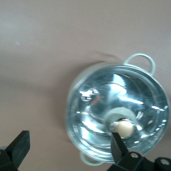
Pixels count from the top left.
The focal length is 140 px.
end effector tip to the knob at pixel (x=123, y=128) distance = 13.8 cm.
